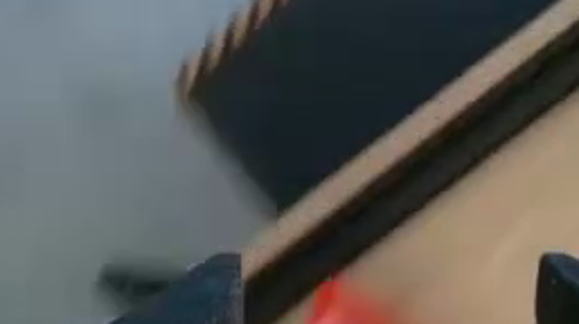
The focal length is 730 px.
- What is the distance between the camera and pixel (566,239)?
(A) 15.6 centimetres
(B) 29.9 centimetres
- B
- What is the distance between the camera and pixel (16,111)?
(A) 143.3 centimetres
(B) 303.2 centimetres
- A
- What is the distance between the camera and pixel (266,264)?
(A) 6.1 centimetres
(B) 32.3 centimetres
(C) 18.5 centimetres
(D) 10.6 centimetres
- B
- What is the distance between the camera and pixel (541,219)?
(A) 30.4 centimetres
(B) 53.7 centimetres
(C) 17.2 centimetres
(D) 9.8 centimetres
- A
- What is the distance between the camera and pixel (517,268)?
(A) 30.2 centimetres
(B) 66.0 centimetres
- A
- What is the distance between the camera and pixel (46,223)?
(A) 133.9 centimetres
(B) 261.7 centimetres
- A
